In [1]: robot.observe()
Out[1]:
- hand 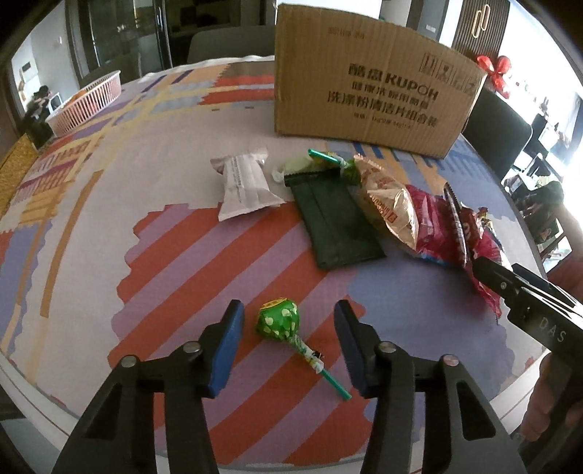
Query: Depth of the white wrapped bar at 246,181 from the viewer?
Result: About 16 cm.
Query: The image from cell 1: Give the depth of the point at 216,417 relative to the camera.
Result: About 10 cm.
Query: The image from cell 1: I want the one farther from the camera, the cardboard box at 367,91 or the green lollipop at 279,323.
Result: The cardboard box.
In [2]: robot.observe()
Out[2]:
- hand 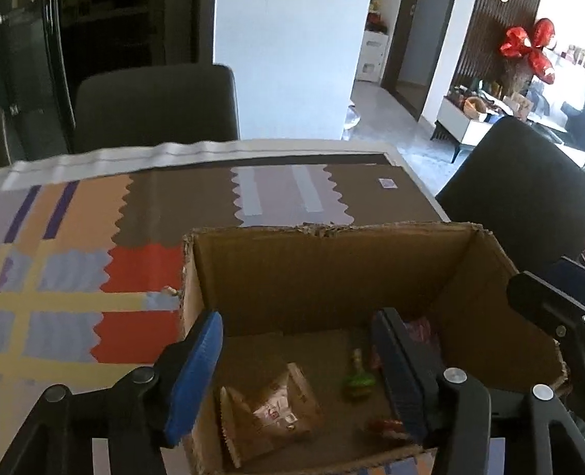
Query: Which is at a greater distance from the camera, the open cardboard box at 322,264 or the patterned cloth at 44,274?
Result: The patterned cloth.
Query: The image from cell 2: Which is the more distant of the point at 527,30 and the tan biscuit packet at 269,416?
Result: The point at 527,30.
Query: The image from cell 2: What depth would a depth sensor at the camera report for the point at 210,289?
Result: About 23 cm.
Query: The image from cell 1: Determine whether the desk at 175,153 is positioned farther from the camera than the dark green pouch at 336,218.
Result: Yes.
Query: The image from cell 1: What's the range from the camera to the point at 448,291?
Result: About 15 cm.
